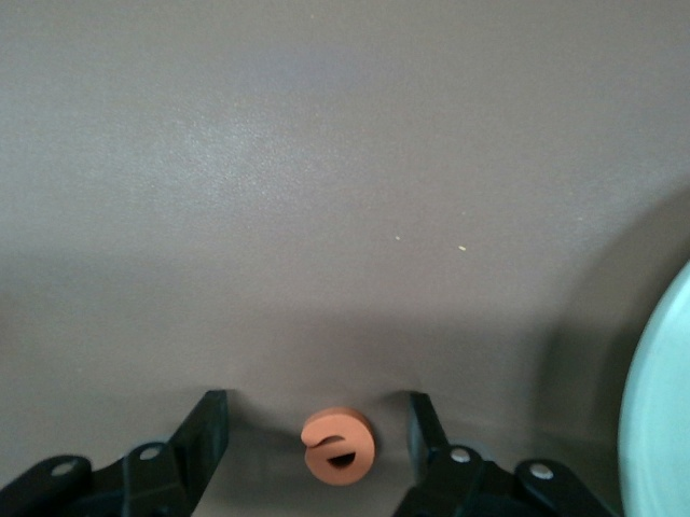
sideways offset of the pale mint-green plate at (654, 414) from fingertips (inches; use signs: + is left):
-4
